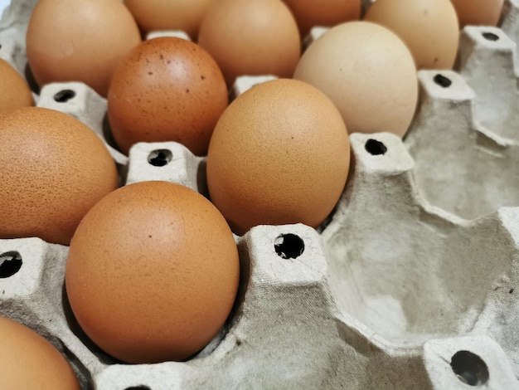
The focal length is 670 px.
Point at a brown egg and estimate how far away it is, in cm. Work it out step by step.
Pixel: (152, 272)
Opposite edges: (132, 362), (172, 184)
Apparent size = √((172 − 132)² + (362 − 184)²) = 182 px
True size ≈ 4.6 cm
Depth = focal length × true size ÷ apparent size = 670 × 4.6 ÷ 182 = 16.9 cm
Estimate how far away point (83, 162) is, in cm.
19.2
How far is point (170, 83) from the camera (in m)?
0.213
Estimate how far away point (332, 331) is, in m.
0.189
